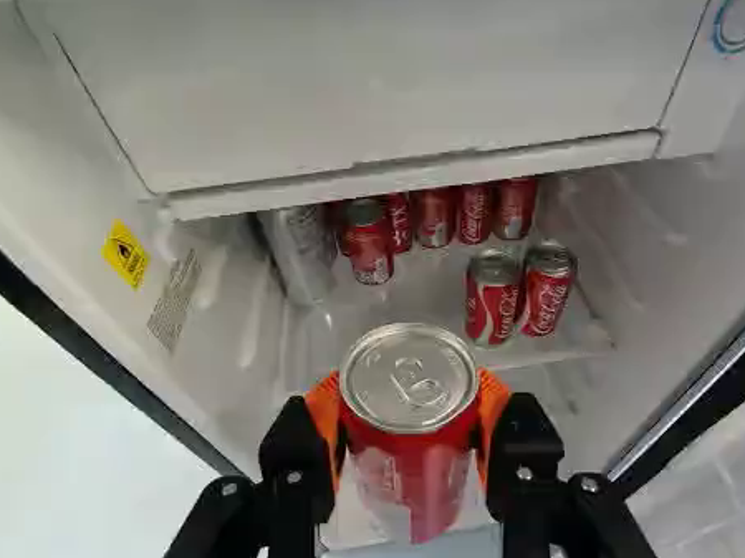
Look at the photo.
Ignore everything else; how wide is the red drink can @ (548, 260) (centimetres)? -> The estimated width of the red drink can @ (548, 260) is 4.5 centimetres.
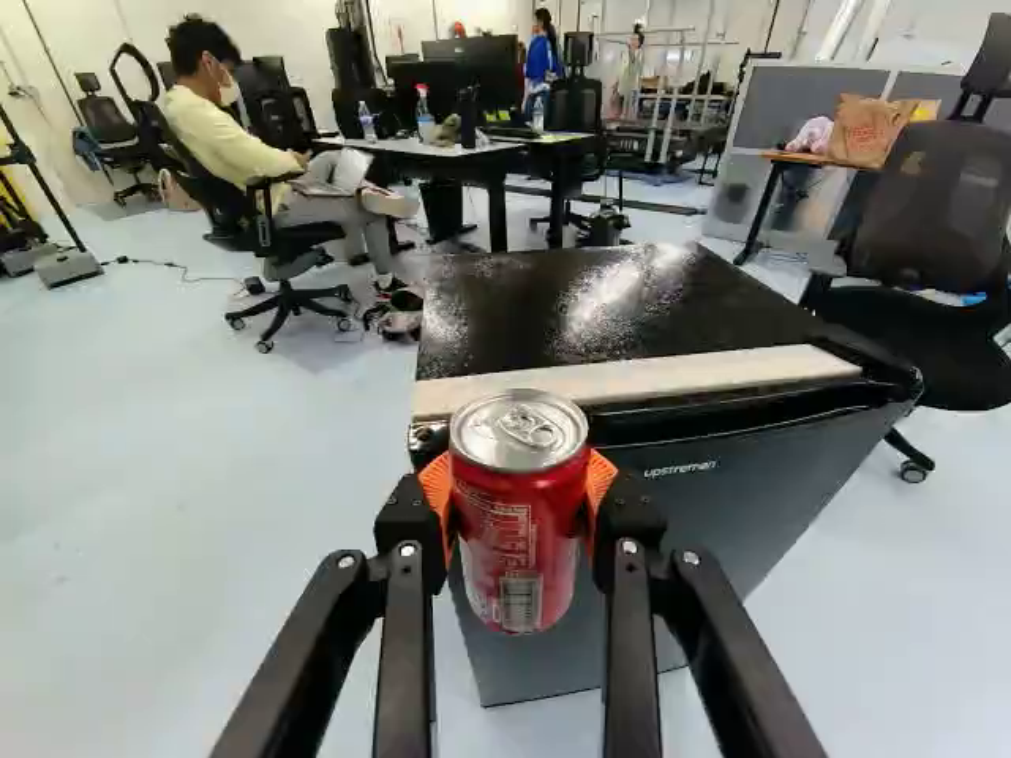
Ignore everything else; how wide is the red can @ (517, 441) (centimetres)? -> The estimated width of the red can @ (517, 441) is 4.6 centimetres.
